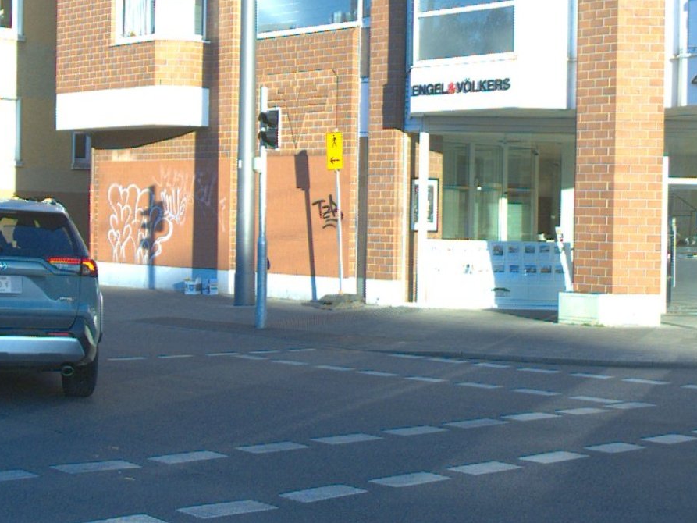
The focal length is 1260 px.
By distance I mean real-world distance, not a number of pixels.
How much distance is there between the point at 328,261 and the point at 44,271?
1369 cm

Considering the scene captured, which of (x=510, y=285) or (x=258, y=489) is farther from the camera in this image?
(x=510, y=285)

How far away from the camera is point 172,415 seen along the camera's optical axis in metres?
9.87

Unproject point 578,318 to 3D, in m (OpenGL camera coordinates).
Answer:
(3.49, -0.83, -19.23)

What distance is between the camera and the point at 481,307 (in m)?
21.6

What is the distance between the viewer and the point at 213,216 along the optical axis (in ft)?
84.1

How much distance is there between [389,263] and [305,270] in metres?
2.14

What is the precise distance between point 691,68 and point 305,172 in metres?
7.71

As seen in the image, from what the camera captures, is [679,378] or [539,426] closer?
[539,426]

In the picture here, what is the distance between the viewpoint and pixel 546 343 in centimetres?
1630

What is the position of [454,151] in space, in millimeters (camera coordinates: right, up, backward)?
(2385, 2357, -28360)

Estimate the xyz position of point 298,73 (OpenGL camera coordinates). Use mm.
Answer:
(-947, 3392, -23843)

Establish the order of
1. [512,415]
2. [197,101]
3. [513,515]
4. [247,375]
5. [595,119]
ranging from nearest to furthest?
[513,515] < [512,415] < [247,375] < [595,119] < [197,101]

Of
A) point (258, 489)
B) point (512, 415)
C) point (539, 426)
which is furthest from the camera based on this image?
point (512, 415)

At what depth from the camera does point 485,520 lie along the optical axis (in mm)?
6404

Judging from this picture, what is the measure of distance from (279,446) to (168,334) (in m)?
9.29

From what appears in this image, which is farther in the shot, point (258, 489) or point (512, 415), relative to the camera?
point (512, 415)

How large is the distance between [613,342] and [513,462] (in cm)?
879

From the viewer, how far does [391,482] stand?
7387mm

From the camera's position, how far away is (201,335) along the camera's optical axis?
1782 cm

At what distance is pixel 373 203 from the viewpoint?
22.6 meters

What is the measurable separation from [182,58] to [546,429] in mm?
17231

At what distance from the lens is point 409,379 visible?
1285 centimetres
